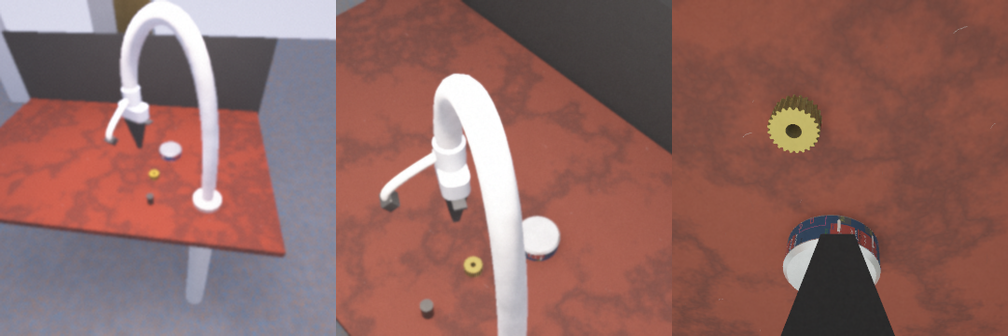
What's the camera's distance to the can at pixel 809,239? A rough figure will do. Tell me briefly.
The camera is 278 millimeters from the can at pixel 809,239.
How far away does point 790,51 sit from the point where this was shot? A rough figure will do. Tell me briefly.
About 218 millimeters.
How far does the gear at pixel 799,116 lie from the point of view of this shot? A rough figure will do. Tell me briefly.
The gear at pixel 799,116 sits about 223 millimeters away.
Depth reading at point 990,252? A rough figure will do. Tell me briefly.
Roughly 323 millimeters.
